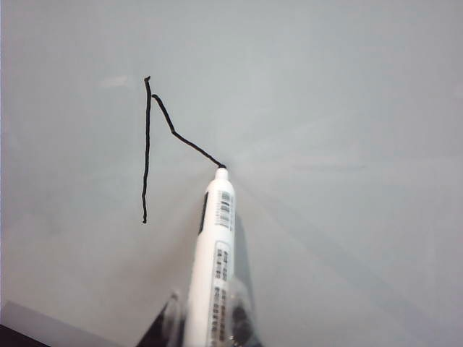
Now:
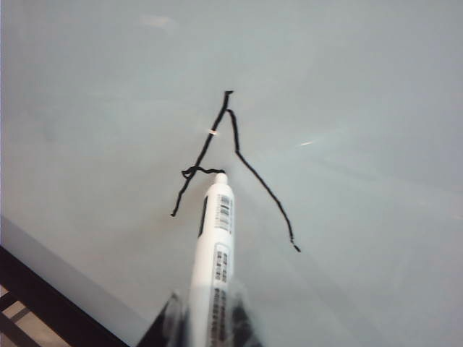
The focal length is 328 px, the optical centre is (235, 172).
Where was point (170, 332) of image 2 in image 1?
on the gripper
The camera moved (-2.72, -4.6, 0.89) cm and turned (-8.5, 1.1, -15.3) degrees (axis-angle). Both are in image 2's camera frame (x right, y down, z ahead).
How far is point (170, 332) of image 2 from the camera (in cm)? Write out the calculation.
Match in image 1: it moves with the camera, so can't triangulate
Depth by eye ≈ 8.0 cm
